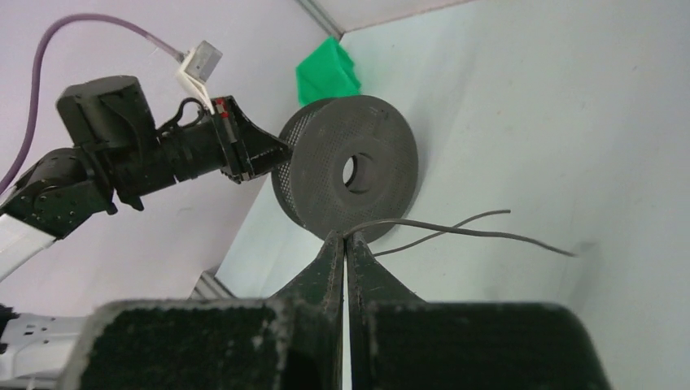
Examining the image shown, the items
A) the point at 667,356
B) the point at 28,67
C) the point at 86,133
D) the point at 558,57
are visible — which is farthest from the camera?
the point at 28,67

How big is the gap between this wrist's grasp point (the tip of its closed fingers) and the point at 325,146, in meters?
0.28

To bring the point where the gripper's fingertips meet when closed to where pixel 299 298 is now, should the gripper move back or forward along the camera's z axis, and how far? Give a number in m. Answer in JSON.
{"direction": "back", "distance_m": 0.073}

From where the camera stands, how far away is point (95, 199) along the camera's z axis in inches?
13.65

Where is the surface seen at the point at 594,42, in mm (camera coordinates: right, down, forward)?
(321, -201, 450)

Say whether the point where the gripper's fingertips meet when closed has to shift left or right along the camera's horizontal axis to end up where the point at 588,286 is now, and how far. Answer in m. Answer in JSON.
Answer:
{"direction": "right", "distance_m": 0.238}

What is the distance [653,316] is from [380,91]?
21.95 inches

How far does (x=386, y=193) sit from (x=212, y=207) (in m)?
0.53

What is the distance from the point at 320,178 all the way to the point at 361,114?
9.6 cm

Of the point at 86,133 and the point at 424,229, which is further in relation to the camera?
the point at 424,229

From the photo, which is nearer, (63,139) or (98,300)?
(63,139)

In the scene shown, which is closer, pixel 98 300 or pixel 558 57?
pixel 558 57

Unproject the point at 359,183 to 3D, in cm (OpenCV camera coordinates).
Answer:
(1.6, -1.8, 48.3)

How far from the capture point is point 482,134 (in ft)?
1.65

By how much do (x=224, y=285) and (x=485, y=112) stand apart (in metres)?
0.63

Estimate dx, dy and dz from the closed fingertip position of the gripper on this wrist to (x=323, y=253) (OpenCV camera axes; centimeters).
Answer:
(-0.7, 0.1, -3.7)

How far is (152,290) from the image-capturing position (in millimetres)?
795

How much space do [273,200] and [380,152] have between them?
399mm

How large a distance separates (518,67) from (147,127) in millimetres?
496

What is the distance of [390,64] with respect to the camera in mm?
728

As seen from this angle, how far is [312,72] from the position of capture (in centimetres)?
83.6

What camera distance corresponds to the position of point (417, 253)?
0.49 meters

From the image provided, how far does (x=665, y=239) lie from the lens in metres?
0.32

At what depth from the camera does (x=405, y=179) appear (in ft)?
1.62

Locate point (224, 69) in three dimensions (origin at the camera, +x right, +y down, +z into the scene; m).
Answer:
(-0.287, -0.295, 0.807)

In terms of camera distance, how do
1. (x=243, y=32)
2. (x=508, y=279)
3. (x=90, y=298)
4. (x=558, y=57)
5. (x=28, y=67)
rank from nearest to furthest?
(x=508, y=279)
(x=558, y=57)
(x=28, y=67)
(x=90, y=298)
(x=243, y=32)

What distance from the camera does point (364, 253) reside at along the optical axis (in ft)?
0.37
